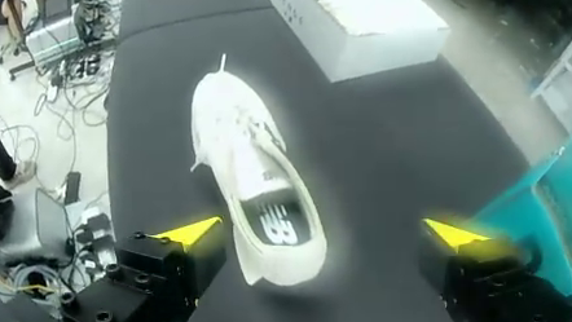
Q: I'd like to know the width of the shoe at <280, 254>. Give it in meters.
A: 0.072
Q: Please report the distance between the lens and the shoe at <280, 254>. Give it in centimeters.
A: 19.4
